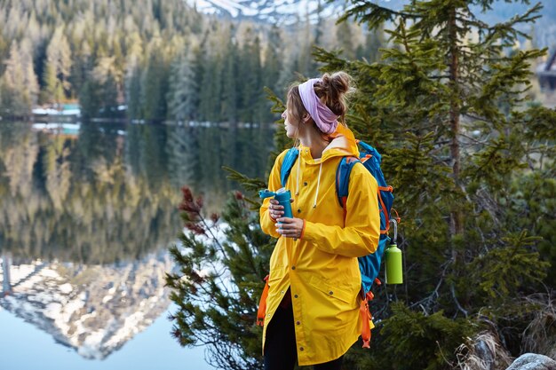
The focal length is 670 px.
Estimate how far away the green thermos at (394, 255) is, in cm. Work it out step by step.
Edge pixels: (393, 218), (393, 285)
Real span parallel to the image plane ≈ 30.4 cm
Apparent span = 285 - 218 = 67 px
Distance = focal length · real span / apparent span = 670 · 30.4 / 67 = 304.0 cm
